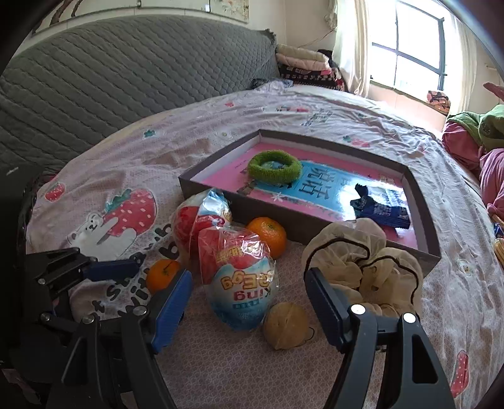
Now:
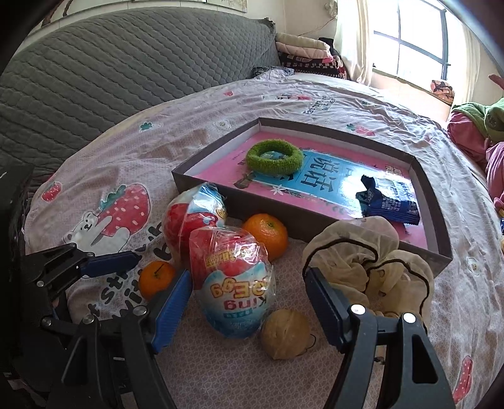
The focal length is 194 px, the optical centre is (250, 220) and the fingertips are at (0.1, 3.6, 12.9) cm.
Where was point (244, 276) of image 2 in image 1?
[252, 269]
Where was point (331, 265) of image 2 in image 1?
[328, 264]
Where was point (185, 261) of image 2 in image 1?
[194, 258]
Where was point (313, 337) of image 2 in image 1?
[311, 330]
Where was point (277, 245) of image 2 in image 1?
[277, 244]
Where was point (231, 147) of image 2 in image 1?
[233, 157]
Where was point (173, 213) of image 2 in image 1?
[184, 215]
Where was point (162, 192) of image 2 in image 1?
[168, 196]
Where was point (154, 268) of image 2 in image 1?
[163, 266]
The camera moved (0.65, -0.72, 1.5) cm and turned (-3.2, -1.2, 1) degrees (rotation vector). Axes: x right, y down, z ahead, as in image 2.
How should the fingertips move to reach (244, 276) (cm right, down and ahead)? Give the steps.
Match in image 1: (252, 269)
Lens distortion: small
Without the rotation = (252, 269) rotated by (3.2, 1.2, -1) degrees = (257, 258)
Shift in y = 258 - 276 = -18 px
Pixels from centre = 258 - 220 = 38 px
Depth = (focal length * move down - pixels from centre * move ahead) / shift = (194 * (-0.72) - 38 * 1.5) / (-18) = (-139.68 - 57) / (-18) = -196.68 / (-18) = 10.9 cm
Right of the camera ~ -0.3 cm
Down from the camera ~ 3.3 cm
Offset = (right, down, depth) - fingertips = (-0.3, 3.3, 10.9) - (0.1, 3.6, 12.9) = (-0.4, -0.3, -2.0) cm
Between the fingers? yes
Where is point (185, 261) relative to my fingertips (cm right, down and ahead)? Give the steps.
Match in image 1: (194, 258)
Lens distortion: too large to triangulate
Depth ~ 13.5 cm
Right of the camera ~ -4.8 cm
Down from the camera ~ 3.0 cm
Offset = (right, down, depth) - fingertips = (-4.8, 3.0, 13.5) - (0.1, 3.6, 12.9) = (-4.9, -0.6, 0.6) cm
Between the fingers? maybe
